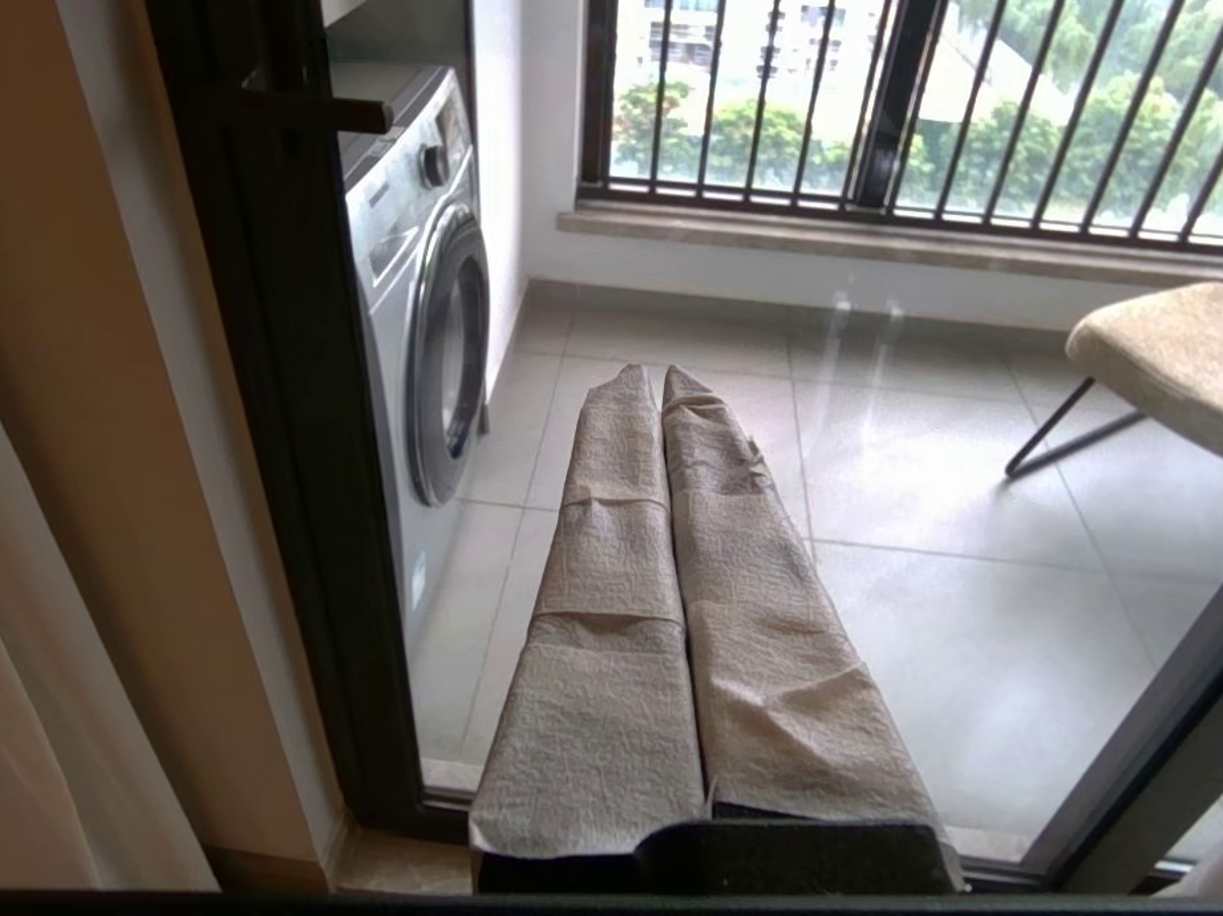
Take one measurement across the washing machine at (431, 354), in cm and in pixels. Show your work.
Real size ~ 78.9 cm
Endpoints: (396, 66), (454, 536)
Size in the image = sqrt((454 - 396)**2 + (536 - 66)**2) = 474 px
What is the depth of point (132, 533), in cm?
74.6
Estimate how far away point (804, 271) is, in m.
2.205
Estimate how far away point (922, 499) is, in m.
1.810
